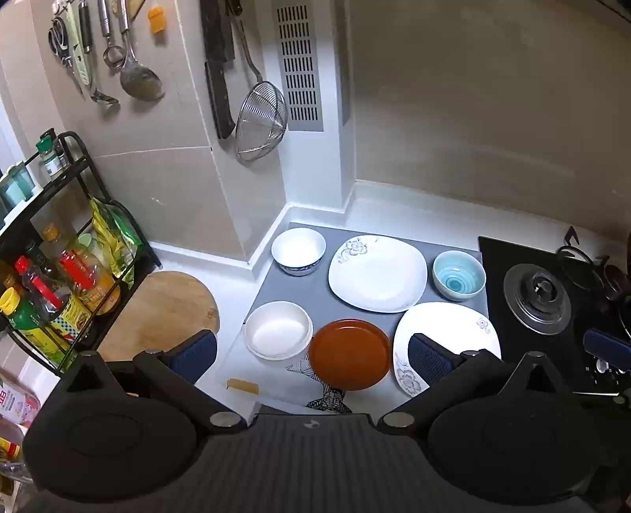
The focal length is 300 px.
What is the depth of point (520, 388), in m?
0.06
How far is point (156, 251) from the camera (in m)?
0.72
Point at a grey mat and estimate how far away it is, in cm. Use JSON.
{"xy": [272, 288], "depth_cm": 64.2}
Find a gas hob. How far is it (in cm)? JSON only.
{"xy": [538, 298], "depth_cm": 51.0}
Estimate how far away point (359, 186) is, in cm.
81.7
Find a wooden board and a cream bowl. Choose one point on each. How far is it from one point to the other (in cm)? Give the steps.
Wooden board: at (158, 312), depth ≈ 61.1 cm
Cream bowl: at (277, 330), depth ≈ 56.3 cm
Offset in the image plane ≈ 28.6 cm
Depth offset = 61.1 − 56.3 = 4.8 cm
Straight-line distance = √(offset in the image plane² + depth offset²) = √(28.6² + 4.8²) = 29.0 cm
